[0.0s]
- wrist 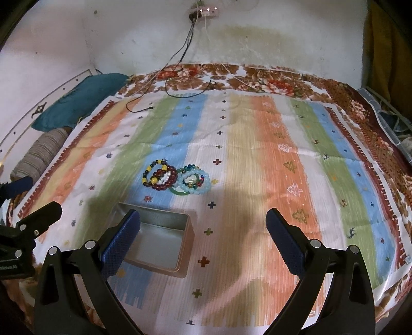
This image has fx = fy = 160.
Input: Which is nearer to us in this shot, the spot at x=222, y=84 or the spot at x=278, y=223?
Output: spot at x=278, y=223
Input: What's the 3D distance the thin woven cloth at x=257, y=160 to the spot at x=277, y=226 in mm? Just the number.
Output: 305
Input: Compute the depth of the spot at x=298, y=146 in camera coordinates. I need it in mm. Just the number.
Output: 409
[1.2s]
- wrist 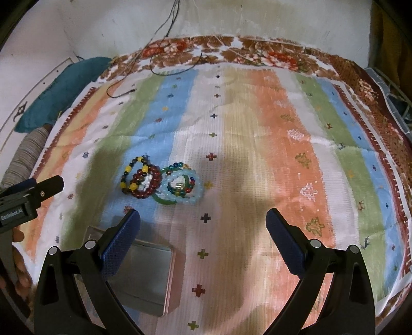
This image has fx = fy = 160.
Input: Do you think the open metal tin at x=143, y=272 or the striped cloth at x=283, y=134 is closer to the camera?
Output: open metal tin
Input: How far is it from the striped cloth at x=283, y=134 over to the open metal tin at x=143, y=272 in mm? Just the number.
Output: 375
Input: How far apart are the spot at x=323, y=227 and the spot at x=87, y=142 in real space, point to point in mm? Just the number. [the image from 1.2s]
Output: 604
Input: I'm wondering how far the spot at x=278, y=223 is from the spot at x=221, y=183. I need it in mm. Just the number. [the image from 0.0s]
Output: 252
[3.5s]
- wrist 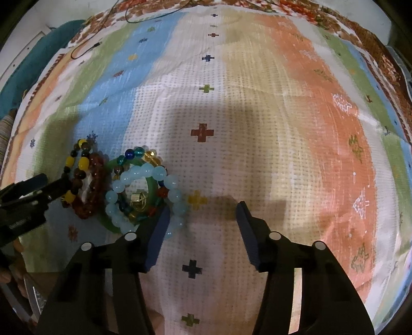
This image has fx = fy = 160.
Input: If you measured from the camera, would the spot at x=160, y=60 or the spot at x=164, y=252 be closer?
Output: spot at x=164, y=252
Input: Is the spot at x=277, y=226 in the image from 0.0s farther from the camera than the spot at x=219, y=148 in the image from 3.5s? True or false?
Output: False.
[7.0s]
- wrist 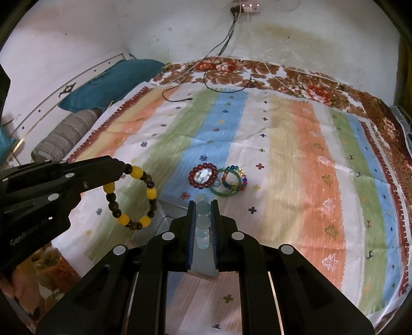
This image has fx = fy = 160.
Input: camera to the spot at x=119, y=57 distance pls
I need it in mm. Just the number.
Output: 883
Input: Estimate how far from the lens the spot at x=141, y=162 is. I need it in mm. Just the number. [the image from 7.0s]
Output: 404
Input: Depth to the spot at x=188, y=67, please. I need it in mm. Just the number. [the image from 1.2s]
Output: 555
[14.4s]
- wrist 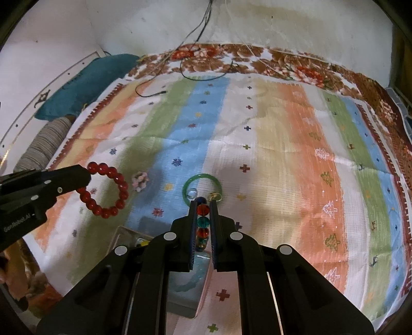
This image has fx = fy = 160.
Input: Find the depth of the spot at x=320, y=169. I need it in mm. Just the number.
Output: 280
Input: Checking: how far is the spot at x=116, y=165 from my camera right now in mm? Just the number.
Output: 345
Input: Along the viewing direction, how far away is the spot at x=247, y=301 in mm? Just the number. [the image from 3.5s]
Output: 92
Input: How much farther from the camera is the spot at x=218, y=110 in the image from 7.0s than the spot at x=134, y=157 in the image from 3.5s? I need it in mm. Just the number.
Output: 418
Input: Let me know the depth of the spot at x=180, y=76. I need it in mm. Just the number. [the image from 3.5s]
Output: 166
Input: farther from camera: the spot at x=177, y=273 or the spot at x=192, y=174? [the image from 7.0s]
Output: spot at x=192, y=174
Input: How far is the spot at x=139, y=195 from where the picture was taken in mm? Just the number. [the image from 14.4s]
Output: 295
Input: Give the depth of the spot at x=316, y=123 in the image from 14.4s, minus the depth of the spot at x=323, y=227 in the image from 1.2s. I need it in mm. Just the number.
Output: 167
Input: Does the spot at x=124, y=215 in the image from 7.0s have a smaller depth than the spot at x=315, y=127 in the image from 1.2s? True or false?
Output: True.
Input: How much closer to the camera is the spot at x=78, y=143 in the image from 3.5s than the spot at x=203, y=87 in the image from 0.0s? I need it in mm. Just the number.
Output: 586
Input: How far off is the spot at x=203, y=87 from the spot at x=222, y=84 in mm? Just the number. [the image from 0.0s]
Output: 99
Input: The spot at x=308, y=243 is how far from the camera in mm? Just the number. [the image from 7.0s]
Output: 231
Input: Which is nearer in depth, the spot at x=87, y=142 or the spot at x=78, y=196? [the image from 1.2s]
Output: spot at x=78, y=196
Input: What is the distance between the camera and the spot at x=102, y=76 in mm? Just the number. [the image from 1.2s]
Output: 650
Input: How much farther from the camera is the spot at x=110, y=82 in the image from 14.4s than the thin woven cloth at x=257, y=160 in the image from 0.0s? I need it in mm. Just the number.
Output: 279
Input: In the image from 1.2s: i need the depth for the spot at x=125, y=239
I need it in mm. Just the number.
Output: 83
